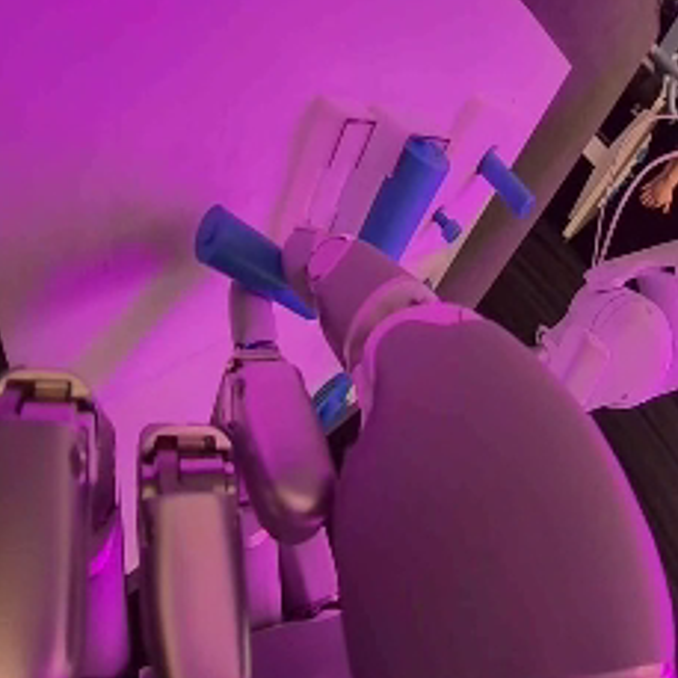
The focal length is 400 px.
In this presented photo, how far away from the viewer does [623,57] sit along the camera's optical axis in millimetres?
399

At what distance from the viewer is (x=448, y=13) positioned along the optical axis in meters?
0.148

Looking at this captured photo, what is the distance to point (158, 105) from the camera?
9.4cm

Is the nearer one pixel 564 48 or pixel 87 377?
pixel 87 377

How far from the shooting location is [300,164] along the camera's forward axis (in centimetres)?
15.0

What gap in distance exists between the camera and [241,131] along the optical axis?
0.121m

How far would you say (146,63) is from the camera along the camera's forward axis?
0.084 metres

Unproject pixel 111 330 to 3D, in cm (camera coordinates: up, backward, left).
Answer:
(0.4, -13.0, 8.1)

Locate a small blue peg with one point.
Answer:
(247, 250)

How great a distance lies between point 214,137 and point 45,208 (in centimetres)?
5.2

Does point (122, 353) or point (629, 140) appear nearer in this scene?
point (122, 353)

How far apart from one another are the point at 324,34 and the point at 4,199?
10.0 cm

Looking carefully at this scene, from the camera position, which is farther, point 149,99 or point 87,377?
point 87,377

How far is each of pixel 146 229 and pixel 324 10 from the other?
78 millimetres

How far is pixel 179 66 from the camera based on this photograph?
0.299 ft

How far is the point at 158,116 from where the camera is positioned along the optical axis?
96 millimetres

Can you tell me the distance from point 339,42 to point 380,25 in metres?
0.019

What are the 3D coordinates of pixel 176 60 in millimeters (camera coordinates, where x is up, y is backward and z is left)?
(58, -90, 41)
